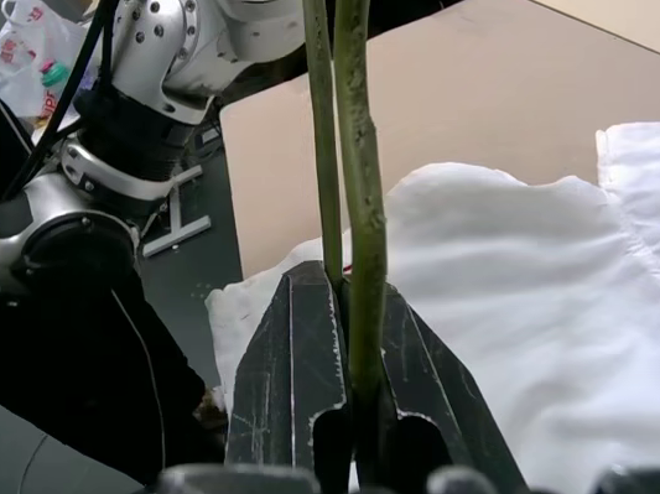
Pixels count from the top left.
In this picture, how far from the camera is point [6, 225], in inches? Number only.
11.0
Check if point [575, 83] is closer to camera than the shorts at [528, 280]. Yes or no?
no
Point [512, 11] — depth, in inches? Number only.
22.0
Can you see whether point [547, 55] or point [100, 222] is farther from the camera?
point [547, 55]
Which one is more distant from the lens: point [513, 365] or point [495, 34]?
point [495, 34]
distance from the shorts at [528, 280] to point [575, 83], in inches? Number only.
8.7
